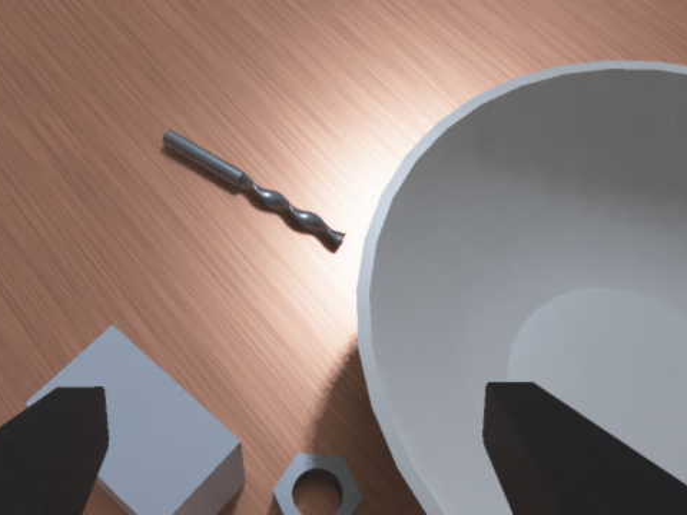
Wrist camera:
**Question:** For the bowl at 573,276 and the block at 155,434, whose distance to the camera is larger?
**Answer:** bowl

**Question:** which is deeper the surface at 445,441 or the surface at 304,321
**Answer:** surface at 304,321

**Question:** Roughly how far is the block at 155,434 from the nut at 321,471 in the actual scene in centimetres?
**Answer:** 4.9

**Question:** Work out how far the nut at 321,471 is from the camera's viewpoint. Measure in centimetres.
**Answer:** 19.9

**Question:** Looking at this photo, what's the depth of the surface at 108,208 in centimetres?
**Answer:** 24.0

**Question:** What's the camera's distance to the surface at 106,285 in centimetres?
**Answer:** 22.7

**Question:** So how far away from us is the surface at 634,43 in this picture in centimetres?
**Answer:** 29.2

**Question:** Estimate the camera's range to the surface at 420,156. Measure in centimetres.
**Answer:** 19.7

